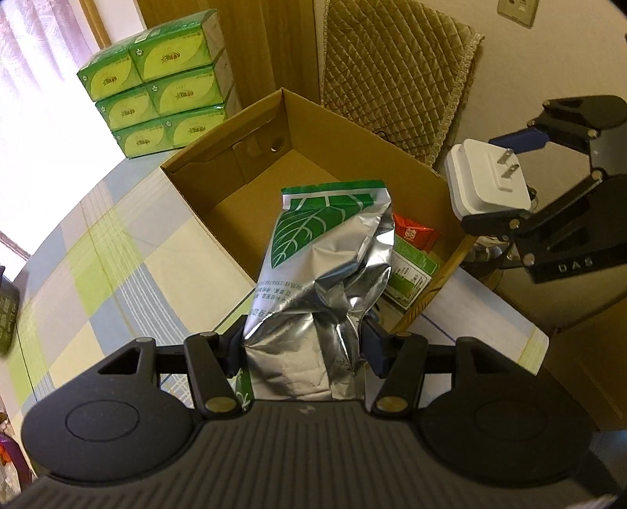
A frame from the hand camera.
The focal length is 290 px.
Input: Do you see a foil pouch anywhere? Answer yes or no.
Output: yes
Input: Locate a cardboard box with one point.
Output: (220,219)
